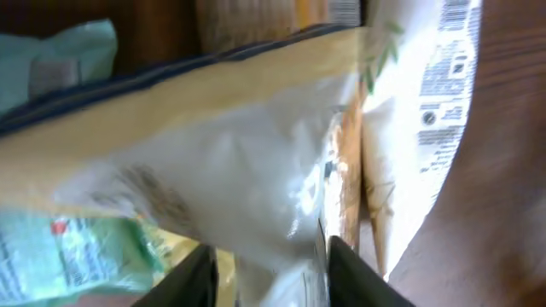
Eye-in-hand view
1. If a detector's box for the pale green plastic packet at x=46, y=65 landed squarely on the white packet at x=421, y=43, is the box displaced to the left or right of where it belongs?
right
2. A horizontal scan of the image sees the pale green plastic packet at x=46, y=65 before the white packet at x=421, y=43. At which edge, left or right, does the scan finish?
right
